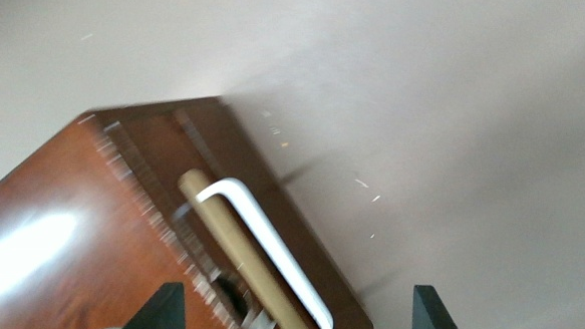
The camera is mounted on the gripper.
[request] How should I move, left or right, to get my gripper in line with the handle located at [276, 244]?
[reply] Left
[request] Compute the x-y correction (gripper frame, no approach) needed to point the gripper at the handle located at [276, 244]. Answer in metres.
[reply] 0.028 m left and 0.029 m down
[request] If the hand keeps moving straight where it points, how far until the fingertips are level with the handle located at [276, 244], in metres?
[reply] 0.146 m
